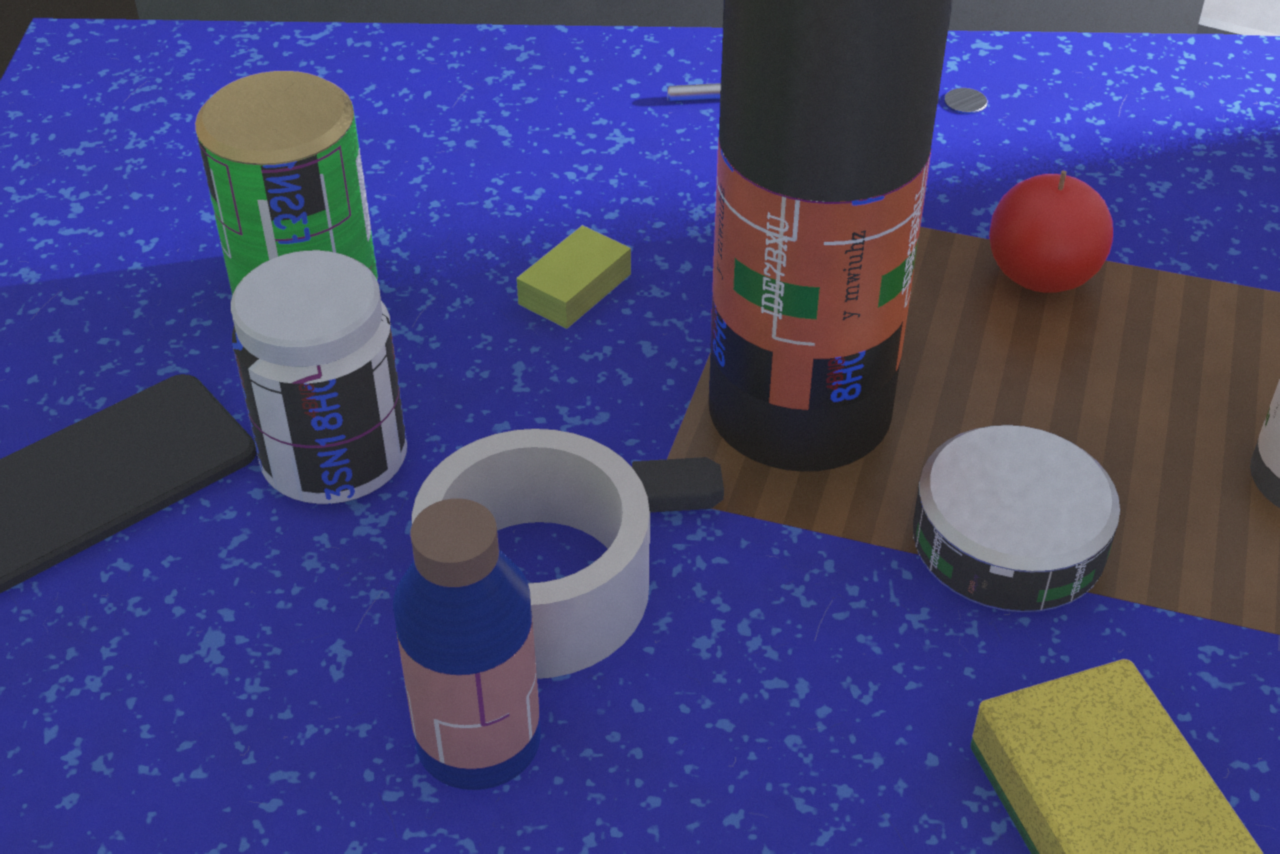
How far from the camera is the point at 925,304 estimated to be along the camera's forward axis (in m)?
0.864

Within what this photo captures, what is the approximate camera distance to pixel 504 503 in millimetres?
747

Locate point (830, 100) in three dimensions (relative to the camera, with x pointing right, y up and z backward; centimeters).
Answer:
(7.2, 12.3, -63.8)

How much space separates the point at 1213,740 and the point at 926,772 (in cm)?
11.7

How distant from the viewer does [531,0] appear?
1283mm

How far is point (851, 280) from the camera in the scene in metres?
0.702

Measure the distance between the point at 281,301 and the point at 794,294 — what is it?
216 millimetres

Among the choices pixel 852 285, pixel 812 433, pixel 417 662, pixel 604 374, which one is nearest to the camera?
pixel 417 662

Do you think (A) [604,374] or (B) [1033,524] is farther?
(A) [604,374]

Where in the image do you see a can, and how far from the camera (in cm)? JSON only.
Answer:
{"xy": [1015, 518], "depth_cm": 71.3}

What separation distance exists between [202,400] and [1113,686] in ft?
1.421

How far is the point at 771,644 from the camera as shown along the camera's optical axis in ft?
2.332

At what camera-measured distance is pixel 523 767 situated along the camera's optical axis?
0.665 metres

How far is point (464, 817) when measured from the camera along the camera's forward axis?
2.138ft

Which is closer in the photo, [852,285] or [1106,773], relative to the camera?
[1106,773]

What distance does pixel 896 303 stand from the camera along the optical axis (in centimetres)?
73.0

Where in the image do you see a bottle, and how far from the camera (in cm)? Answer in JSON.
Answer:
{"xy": [467, 649], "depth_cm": 59.9}

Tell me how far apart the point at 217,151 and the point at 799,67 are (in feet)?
0.963

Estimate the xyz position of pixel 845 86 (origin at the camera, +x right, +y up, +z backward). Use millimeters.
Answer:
(77, 127, -634)
